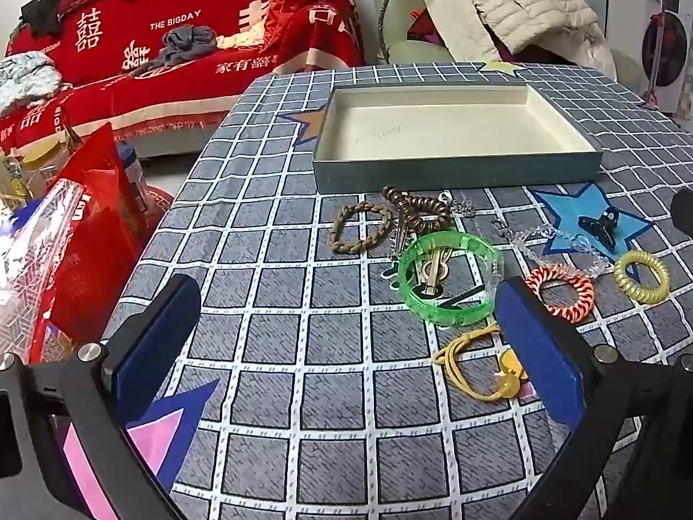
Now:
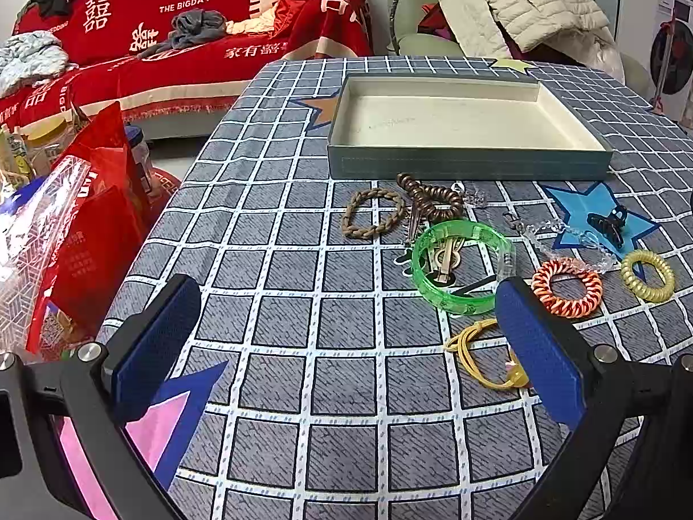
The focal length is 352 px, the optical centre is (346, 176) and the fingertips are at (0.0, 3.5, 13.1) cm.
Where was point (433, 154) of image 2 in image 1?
[420, 165]
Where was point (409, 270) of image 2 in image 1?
[396, 284]
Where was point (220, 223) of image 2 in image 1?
[209, 243]
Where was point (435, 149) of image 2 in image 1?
[423, 159]
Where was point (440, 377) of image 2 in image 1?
[428, 390]
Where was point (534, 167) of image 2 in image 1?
[523, 172]
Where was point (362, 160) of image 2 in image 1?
[348, 174]
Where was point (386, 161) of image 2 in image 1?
[373, 173]
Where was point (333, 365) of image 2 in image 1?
[321, 381]
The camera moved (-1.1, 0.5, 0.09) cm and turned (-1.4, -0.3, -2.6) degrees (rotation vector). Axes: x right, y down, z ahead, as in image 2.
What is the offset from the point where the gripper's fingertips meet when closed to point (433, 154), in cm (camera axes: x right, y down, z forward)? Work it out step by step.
Match in image 1: (420, 165)
Lens distortion: too large to triangulate
Estimated depth ≈ 30.6 cm
Right of the camera ≈ 7.8 cm
Down from the camera ≈ -1.9 cm
From the fingertips = (right, down, depth) − fingertips = (7.8, -1.9, 30.6) − (0.0, 3.5, 13.1) = (7.8, -5.4, 17.5) cm
Between the fingers? no
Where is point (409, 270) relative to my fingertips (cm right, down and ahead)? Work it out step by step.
Match in image 1: (396, 284)
Lens distortion: small
With the camera's turn undone = (396, 284) rotated by (1.4, 0.3, 2.6) degrees = (393, 277)
Parallax in x = 393 − 409 = -16 px
Pixels from centre = 393 − 346 = 47 px
Depth = (focal length × move right − pixels from centre × move ahead) ÷ parallax = (352 × (-1.1) − 47 × 0.09) ÷ (-16) = (-387.2 − 4.23) ÷ (-16) = -391.43 ÷ (-16) = 24.5 cm
Right of the camera ≈ 4.6 cm
Down from the camera ≈ 6.8 cm
From the fingertips = (right, down, depth) − fingertips = (4.6, 6.8, 24.5) − (0.0, 3.5, 13.1) = (4.6, 3.3, 11.4) cm
Between the fingers? no
